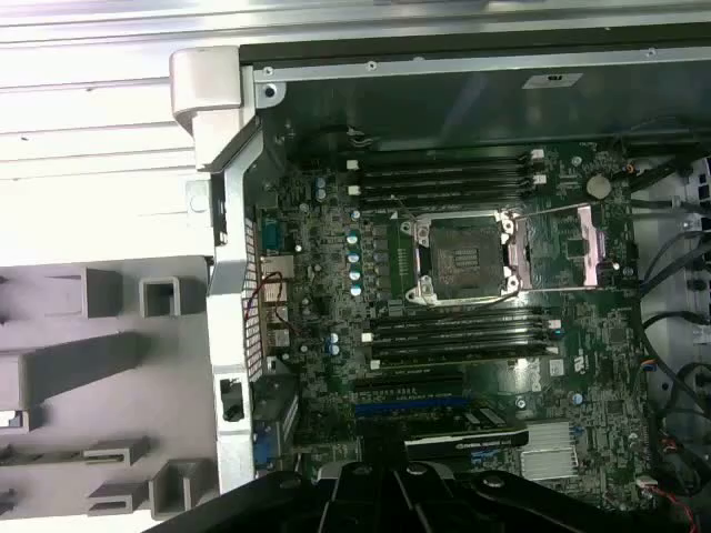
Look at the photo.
What is the depth value of the socket at pixel <461, 258>? A rough figure will do.
=> 36 cm
What's the camera depth reading for the surface at <626, 461>? A rough figure will do.
=> 36 cm
Next, the distance between the socket at pixel <461, 258> and the surface at <626, 461>. A rough figure will do.
=> 22 cm
Distance of the surface at <394, 264> from the lens? A rough figure will do.
=> 36 cm
Let me check the distance from the surface at <646, 250> to the surface at <532, 510>. A rough figure will do.
=> 36 cm
Estimate the distance between the camera and the surface at <532, 510>. A rough figure will do.
=> 10 cm
